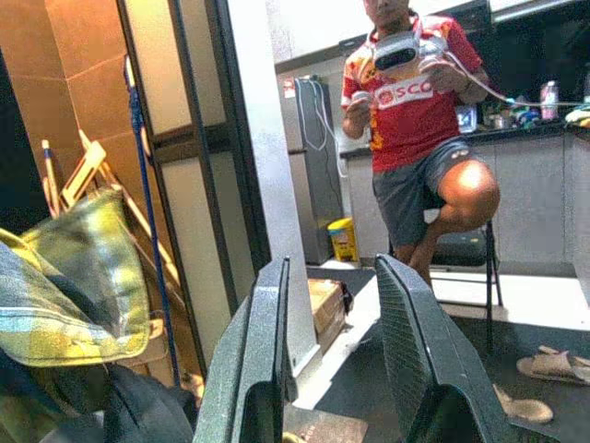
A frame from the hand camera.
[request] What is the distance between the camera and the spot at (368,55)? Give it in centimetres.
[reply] Somewhere near 132.4 cm.
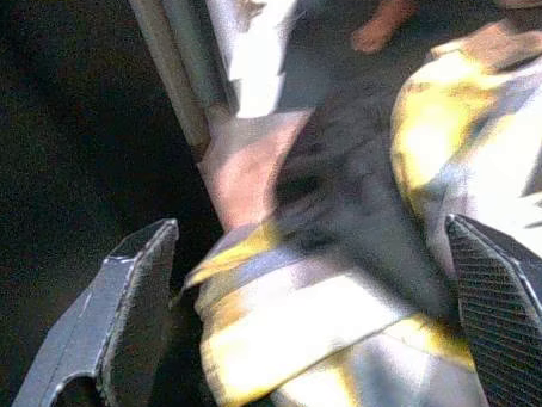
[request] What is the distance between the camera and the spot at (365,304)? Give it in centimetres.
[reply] Somewhere near 25.1 cm.
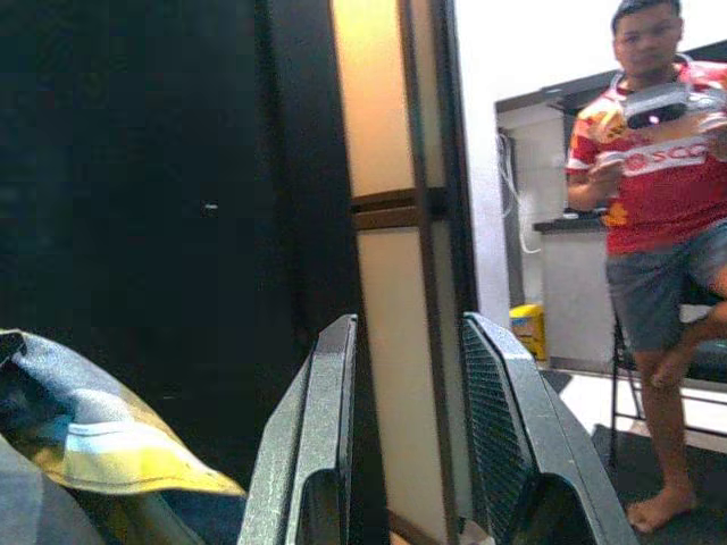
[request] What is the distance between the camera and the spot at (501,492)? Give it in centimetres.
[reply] Somewhere near 8.1 cm.
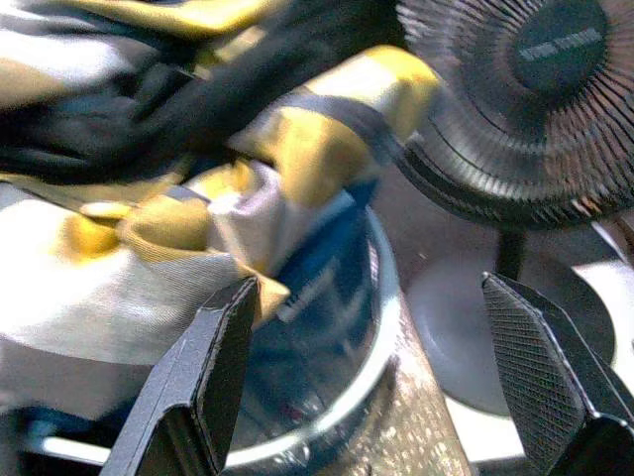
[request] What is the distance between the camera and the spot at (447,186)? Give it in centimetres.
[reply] Somewhere near 40.2 cm.
